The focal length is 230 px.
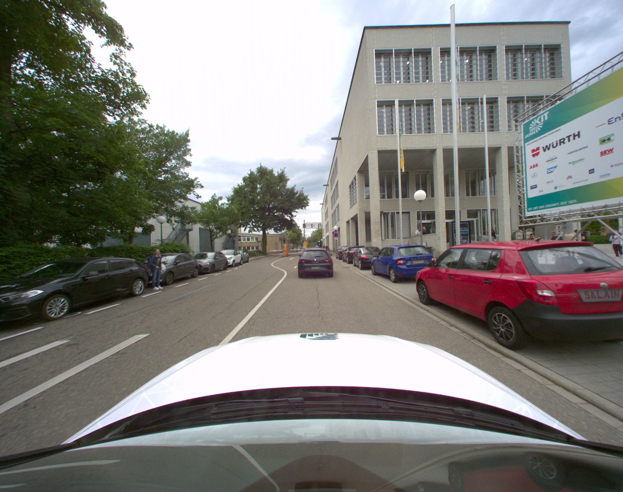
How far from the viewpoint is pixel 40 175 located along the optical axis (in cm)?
808

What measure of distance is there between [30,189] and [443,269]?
1306 cm

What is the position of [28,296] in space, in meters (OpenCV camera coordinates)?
(-6.57, 1.16, 5.34)

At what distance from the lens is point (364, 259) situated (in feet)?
45.3

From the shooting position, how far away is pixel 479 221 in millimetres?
25003

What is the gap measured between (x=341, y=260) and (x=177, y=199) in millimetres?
15348

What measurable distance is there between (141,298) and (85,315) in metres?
1.83

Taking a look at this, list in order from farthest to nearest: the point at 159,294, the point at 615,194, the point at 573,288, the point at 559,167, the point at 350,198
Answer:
the point at 350,198 > the point at 159,294 > the point at 559,167 > the point at 615,194 > the point at 573,288

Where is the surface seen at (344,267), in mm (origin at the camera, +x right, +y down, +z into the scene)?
(1954, 1574, 15838)

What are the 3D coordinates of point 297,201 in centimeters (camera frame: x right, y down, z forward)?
(-370, -854, 4697)

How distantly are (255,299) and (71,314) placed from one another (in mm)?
4723

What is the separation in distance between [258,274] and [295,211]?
31594 mm

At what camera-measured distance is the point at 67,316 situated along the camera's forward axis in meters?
5.96

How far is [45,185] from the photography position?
8.38 metres

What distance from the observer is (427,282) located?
5572 mm

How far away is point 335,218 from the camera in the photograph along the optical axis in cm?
4826

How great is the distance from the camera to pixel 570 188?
6267mm

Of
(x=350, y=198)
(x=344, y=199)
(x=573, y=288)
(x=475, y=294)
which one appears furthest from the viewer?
(x=344, y=199)

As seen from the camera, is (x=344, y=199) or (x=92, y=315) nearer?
(x=92, y=315)

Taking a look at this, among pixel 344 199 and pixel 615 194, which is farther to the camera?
pixel 344 199

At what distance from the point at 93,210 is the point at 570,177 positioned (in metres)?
18.9

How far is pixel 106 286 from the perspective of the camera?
712 centimetres

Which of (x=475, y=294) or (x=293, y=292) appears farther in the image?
(x=293, y=292)
